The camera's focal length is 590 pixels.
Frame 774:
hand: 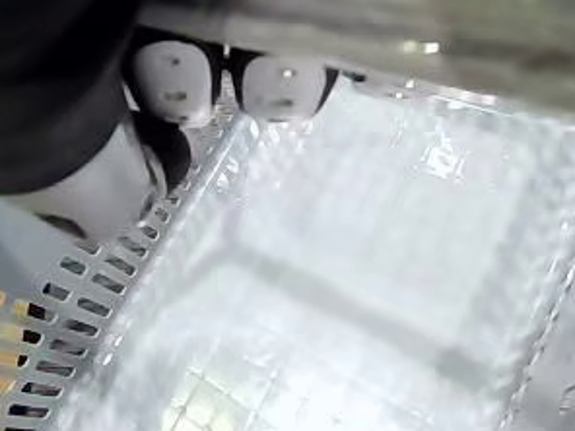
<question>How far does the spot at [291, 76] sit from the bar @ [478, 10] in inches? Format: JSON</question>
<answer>{"result_in": 1.6}</answer>
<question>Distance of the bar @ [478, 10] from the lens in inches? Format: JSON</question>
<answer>{"result_in": 2.3}</answer>
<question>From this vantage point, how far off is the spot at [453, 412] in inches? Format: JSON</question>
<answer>{"result_in": 12.6}</answer>
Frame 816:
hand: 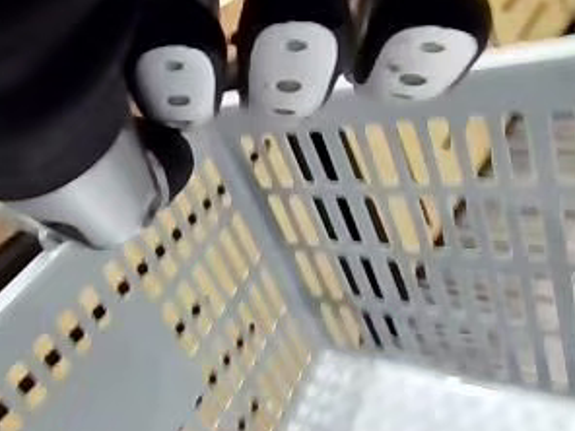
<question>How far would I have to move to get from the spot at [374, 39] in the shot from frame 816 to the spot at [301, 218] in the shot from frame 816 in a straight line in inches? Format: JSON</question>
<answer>{"result_in": 9.4}</answer>
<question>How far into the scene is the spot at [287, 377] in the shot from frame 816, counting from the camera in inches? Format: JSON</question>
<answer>{"result_in": 14.6}</answer>
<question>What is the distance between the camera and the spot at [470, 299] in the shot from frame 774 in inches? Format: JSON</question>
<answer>{"result_in": 13.0}</answer>
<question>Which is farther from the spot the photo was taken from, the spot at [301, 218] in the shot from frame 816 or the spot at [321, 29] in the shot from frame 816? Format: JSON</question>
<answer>{"result": "spot at [301, 218] in the shot from frame 816"}</answer>
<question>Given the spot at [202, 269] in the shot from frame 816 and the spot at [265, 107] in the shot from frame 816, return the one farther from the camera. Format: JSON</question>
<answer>{"result": "spot at [202, 269] in the shot from frame 816"}</answer>
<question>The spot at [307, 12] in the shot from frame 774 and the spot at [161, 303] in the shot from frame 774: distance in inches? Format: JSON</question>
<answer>{"result_in": 12.5}</answer>
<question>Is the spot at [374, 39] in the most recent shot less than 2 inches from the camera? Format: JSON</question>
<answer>{"result": false}</answer>
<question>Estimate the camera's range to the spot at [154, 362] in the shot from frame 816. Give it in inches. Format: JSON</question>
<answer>{"result_in": 11.2}</answer>
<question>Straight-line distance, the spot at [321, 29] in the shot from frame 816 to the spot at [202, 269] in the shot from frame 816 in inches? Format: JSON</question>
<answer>{"result_in": 9.2}</answer>
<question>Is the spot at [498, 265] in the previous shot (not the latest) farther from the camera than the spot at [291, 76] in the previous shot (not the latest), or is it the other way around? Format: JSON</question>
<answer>{"result": "spot at [498, 265] in the previous shot (not the latest)"}</answer>
